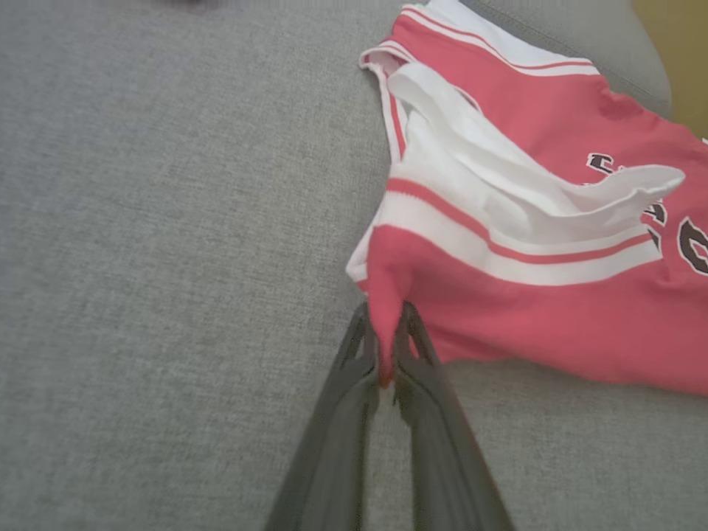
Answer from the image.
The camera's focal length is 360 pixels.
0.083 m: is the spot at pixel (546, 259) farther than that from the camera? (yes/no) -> yes
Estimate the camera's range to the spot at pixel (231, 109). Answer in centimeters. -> I'd estimate 15.9 cm.
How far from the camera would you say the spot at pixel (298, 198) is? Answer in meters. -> Maybe 0.146 m.
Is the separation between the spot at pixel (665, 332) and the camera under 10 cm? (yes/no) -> no
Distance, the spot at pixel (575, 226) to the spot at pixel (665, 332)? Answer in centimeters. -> approx 7.7 cm
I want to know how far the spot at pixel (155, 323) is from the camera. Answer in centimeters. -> About 11.3 cm.
